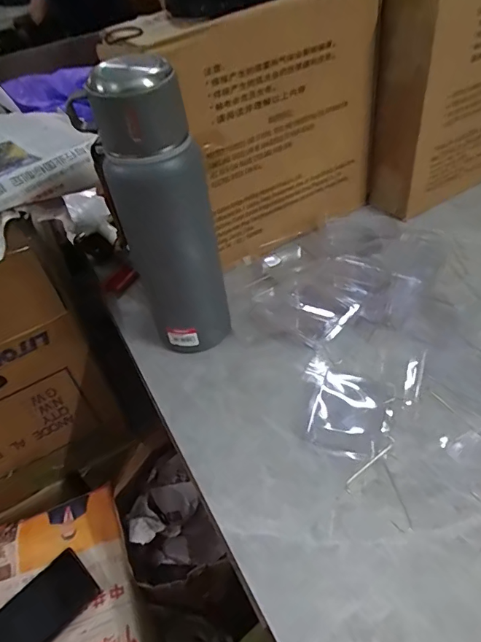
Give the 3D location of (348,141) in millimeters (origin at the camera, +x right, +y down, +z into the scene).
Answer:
(138, -229, 581)

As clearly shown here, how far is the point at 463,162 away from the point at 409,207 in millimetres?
99

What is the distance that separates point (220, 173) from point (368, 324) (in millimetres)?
230

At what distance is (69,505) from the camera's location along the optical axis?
26.53 inches

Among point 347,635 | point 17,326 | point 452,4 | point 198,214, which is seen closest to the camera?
point 347,635

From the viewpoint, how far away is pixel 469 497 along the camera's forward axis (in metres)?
0.355

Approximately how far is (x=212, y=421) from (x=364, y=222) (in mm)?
324

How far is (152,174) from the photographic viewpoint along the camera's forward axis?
365 mm

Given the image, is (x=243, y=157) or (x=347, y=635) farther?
(x=243, y=157)

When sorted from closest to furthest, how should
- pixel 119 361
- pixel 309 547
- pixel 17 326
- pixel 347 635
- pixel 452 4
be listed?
pixel 347 635 → pixel 309 547 → pixel 452 4 → pixel 17 326 → pixel 119 361

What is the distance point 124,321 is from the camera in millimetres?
550

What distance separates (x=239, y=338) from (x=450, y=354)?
214 millimetres

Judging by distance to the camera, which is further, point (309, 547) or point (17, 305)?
point (17, 305)

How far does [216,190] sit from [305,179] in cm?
13.3

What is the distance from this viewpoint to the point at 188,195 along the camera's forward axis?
39.2 centimetres

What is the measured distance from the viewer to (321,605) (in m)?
0.317

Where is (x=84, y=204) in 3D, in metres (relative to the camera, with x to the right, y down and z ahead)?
(-0.231, -0.171, 0.672)

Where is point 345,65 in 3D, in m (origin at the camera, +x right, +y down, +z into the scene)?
(0.119, -0.290, 0.518)

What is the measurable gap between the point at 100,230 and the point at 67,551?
0.439m

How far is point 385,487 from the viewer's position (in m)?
0.369

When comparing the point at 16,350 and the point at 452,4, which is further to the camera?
the point at 16,350

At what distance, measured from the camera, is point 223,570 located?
0.638 m

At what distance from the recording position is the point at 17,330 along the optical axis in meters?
0.556
